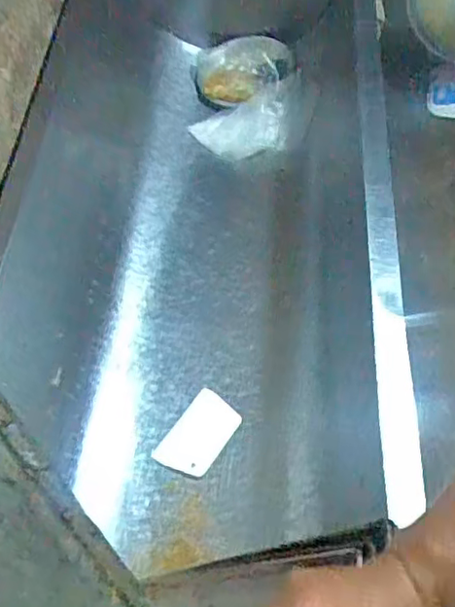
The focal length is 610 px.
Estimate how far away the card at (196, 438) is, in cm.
91.8
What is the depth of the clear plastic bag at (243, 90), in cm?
121.0
